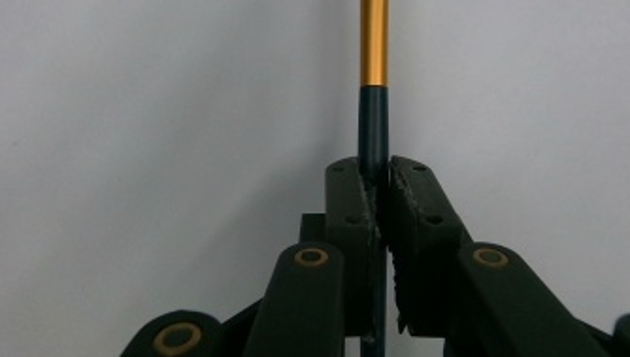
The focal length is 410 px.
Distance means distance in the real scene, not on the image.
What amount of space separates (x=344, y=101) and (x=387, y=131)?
0.037 metres

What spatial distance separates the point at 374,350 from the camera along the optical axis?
0.093m

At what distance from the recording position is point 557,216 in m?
0.121

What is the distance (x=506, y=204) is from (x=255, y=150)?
0.079m

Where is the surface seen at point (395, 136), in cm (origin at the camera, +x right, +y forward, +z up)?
(2.5, 12.5, 1.3)

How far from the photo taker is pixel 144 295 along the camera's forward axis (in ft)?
0.433

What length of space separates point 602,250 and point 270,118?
0.110 meters

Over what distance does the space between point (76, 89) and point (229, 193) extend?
60 mm

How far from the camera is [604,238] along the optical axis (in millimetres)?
119

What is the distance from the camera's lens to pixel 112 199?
5.24 inches

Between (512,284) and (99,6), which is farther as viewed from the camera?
(99,6)

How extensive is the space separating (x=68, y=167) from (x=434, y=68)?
0.120 metres

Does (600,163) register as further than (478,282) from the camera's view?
Yes

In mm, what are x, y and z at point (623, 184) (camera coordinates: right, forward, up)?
(94, 119, -2)

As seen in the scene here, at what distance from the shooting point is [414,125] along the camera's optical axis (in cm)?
12.5

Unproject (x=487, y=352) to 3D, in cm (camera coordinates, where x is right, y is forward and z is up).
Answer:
(2.4, 5.7, -2.5)

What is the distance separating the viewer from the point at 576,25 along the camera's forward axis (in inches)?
4.72

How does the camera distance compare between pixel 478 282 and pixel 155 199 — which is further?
pixel 155 199

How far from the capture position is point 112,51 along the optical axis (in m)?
0.133

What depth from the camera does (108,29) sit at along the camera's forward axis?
5.25 inches

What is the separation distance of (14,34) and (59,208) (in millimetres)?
59
